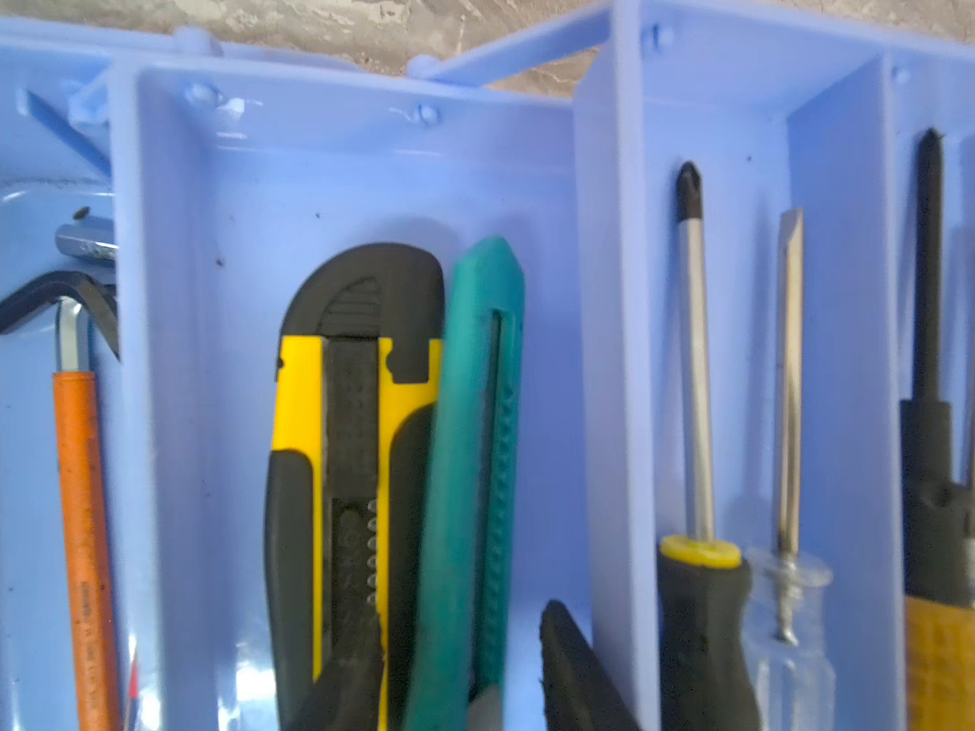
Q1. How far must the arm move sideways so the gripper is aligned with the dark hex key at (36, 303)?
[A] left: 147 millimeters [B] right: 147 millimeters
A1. A

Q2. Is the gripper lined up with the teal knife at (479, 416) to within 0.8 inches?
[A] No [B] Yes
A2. A

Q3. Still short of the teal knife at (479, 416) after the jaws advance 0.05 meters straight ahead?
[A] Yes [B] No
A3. B

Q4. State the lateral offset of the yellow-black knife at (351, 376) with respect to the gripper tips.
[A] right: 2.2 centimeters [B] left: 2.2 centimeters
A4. B

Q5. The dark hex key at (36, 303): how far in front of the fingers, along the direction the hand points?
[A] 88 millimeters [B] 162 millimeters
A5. A

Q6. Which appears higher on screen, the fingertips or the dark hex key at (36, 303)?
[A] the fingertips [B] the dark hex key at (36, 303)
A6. B

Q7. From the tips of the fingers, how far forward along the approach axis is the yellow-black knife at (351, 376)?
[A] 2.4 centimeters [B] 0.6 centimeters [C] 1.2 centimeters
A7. A

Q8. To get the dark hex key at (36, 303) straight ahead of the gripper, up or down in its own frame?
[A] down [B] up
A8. B

